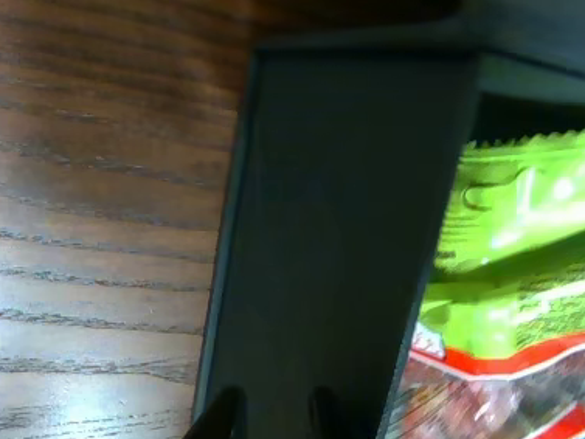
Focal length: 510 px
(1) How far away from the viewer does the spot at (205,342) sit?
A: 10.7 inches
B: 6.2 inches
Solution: B
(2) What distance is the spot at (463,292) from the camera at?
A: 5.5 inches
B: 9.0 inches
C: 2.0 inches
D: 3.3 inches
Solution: A
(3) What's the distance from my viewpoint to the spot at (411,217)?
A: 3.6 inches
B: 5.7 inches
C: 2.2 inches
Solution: A
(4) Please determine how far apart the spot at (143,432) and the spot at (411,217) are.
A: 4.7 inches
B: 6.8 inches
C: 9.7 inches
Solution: A
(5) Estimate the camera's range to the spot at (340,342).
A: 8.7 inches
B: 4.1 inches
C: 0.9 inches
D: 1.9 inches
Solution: B
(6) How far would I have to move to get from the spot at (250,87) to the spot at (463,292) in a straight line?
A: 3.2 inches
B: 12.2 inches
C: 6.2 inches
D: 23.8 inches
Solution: A
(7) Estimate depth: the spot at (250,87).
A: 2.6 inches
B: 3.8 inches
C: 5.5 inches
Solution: C
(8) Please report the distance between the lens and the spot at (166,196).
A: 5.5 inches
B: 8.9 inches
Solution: A
